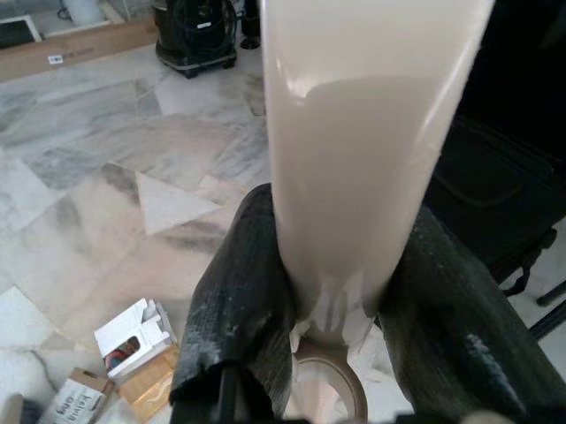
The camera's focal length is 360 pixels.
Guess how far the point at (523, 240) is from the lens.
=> Along the camera's viewing axis, the point at (523, 240) is 753 mm out.
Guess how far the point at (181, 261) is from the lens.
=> Along the camera's viewing axis, the point at (181, 261) is 915 mm out.
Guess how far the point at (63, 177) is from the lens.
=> Along the camera's viewing axis, the point at (63, 177) is 1098 mm out.
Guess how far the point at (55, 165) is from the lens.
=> Along the camera's viewing axis, the point at (55, 165) is 1132 mm out.
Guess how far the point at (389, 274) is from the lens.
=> Along the camera's viewing axis, the point at (389, 274) is 66 mm out.
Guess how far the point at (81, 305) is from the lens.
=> Along the camera's viewing axis, the point at (81, 305) is 844 mm out.
